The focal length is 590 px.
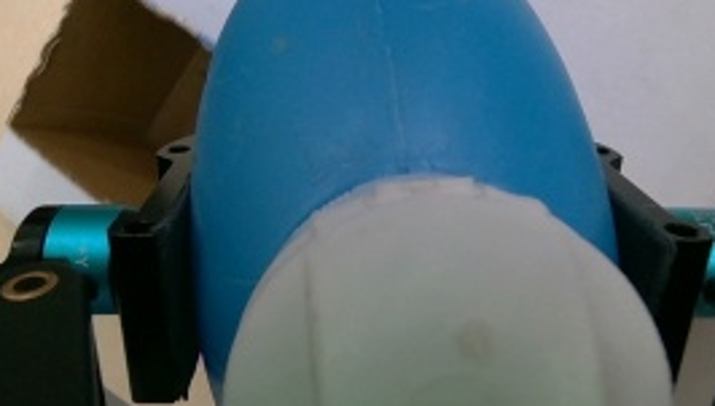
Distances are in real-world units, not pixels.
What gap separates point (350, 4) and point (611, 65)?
15.19 inches

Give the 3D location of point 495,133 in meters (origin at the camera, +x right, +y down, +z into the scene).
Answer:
(0.018, -0.009, 0.078)

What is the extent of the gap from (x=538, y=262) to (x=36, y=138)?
32.1cm

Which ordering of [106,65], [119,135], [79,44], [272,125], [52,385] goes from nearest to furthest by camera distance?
[52,385] < [272,125] < [79,44] < [106,65] < [119,135]

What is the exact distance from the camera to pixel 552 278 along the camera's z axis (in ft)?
0.190

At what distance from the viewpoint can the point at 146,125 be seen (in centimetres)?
44.2

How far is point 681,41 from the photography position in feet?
1.348

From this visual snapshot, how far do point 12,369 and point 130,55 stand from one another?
34.5 cm

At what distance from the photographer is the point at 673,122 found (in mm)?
416

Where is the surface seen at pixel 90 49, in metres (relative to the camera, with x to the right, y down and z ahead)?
(-0.155, -0.089, 0.325)

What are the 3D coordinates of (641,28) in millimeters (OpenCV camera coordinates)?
(200, -124, 413)

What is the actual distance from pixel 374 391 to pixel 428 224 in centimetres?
1.7

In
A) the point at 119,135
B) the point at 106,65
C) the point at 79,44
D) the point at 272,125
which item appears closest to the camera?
the point at 272,125

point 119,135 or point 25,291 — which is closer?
point 25,291

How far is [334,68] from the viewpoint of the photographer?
80mm

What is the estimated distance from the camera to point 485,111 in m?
0.079

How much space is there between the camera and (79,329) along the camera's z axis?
0.064 m

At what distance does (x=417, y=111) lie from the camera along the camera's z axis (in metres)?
0.076

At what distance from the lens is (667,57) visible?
41.3 cm

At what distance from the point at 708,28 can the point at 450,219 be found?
43.6cm

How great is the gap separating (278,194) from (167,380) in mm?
33

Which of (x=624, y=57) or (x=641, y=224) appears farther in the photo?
(x=624, y=57)
